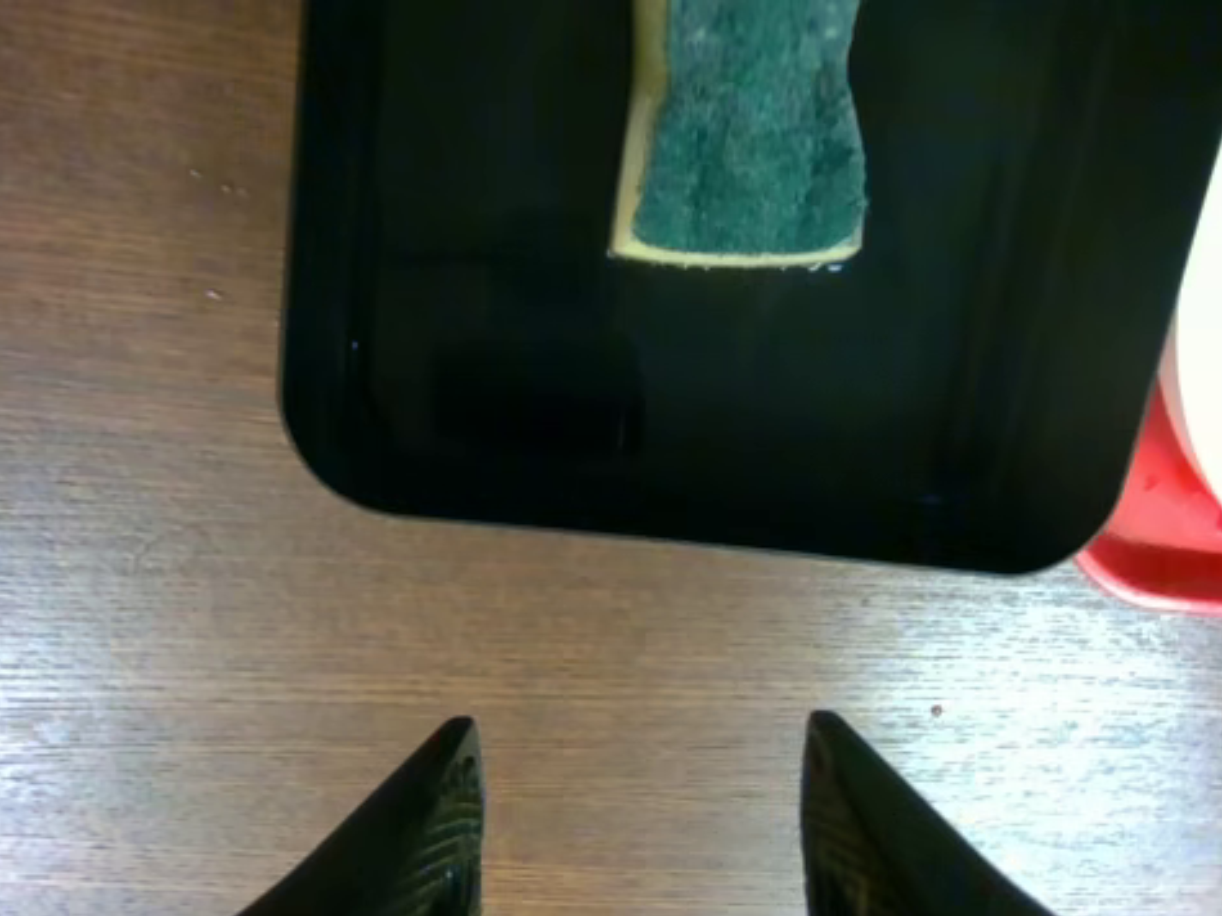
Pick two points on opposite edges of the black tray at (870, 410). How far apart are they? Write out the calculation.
Physical size ≈ 19.0 cm
Edge pixels: (289, 286), (1176, 286)
Size in pixels = 1176 − 289 = 887 px
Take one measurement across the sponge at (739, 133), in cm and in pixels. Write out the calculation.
Physical size ≈ 4.9 cm
Edge pixels: (629, 133), (857, 133)
Size in pixels = 857 − 629 = 228 px
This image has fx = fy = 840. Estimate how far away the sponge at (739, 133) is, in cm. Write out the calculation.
Depth = focal length × physical size / size in pixels = 840 × 4.9 / 228 = 18.1 cm
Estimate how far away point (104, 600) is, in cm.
21.3
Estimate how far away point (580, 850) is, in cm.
24.8
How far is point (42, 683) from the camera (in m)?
0.216
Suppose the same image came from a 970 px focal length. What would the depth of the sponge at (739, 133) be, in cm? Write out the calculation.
Depth = focal length × physical size / size in pixels = 970 × 4.9 / 228 = 20.8 cm
